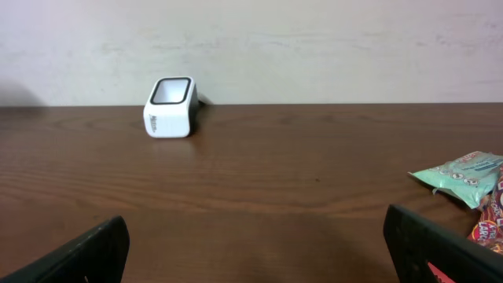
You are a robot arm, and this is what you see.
Operator: The small white box at 170,109 sits on which side of the fingers, left or right?
Robot: Pretty sure it's left.
Operator: Still short of the small white box at 170,109 after the jaws advance 20 in straight ahead? True or false?
Robot: false
Operator: Find the depth of the teal packet at 464,178. Give it in inches.
Robot: I'd estimate 12.3 in.
Operator: Exercise: find the lateral displacement from the fingertips to the teal packet at 464,178. Give it in inches.
Robot: 10.5 in right, more or less.
